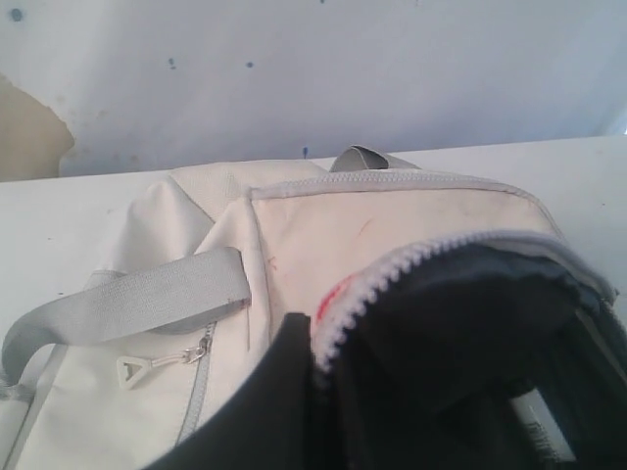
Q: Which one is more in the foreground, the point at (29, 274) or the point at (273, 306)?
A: For the point at (29, 274) versus the point at (273, 306), closer to the camera is the point at (273, 306).
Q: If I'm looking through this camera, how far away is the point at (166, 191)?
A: The camera's distance to the point at (166, 191) comes out to 40 cm.
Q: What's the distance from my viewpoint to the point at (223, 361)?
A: From where the picture was taken, the point at (223, 361) is about 33 cm away.
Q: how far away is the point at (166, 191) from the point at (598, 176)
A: The direct distance between the point at (598, 176) and the point at (166, 191) works out to 47 cm.
